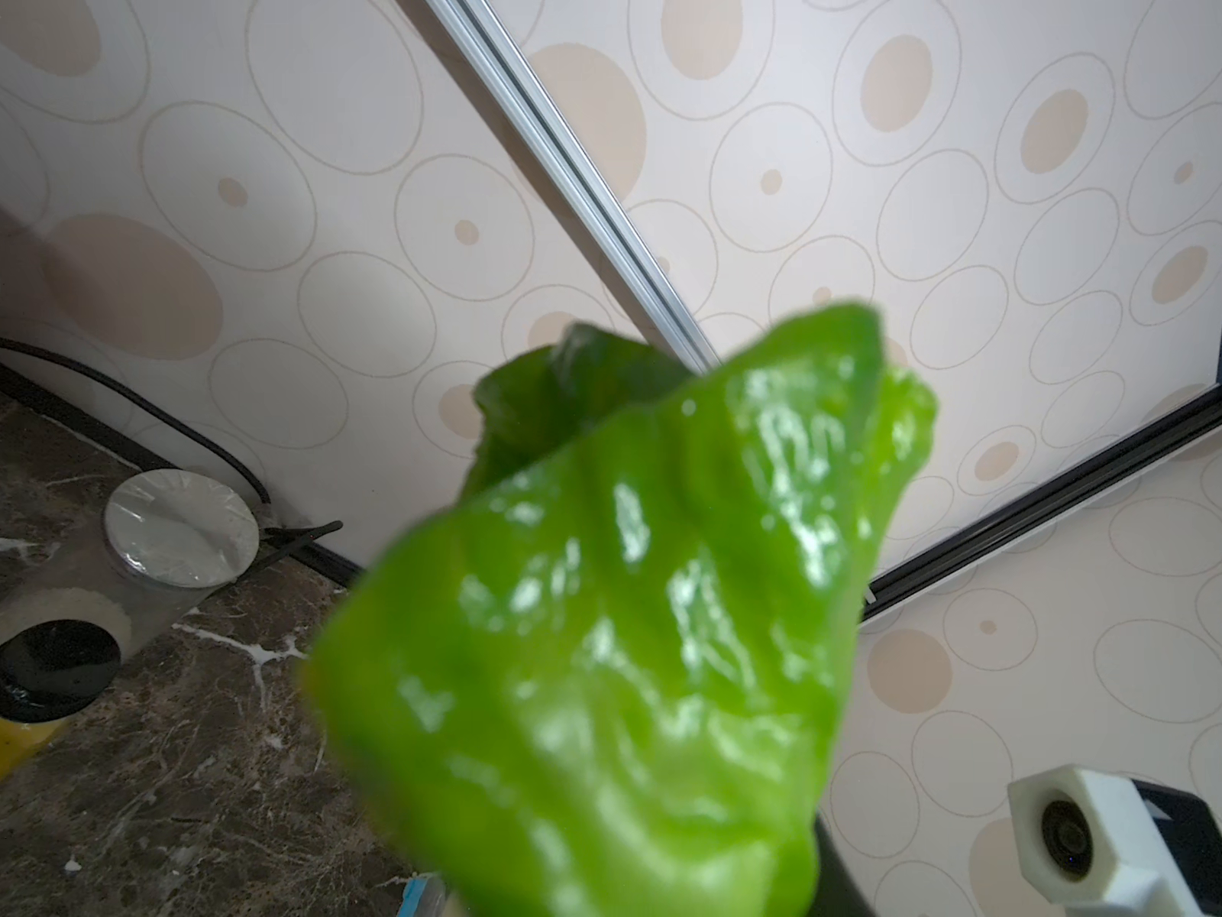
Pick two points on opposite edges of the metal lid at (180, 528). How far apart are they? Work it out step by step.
True span ~ 6.2 cm
Edge pixels: (163, 582), (199, 475)
Apparent span = sqrt((199 - 163)**2 + (582 - 475)**2) = 113 px
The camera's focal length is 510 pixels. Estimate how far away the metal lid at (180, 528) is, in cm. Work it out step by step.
Depth = focal length * true span / apparent span = 510 * 6.2 / 113 = 28.0 cm
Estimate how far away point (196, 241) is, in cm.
38.2
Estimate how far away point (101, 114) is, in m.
0.33
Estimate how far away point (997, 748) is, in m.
0.58
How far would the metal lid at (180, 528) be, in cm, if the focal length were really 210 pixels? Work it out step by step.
Depth = focal length * true span / apparent span = 210 * 6.2 / 113 = 11.5 cm
